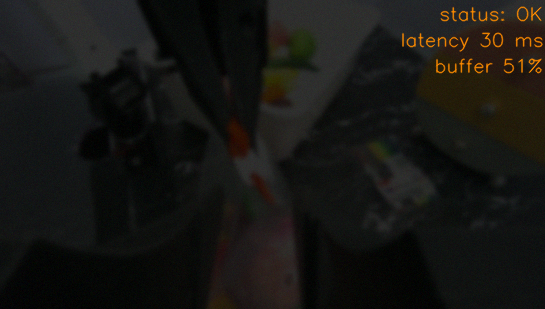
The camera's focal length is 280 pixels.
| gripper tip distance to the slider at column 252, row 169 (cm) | 1.8 |
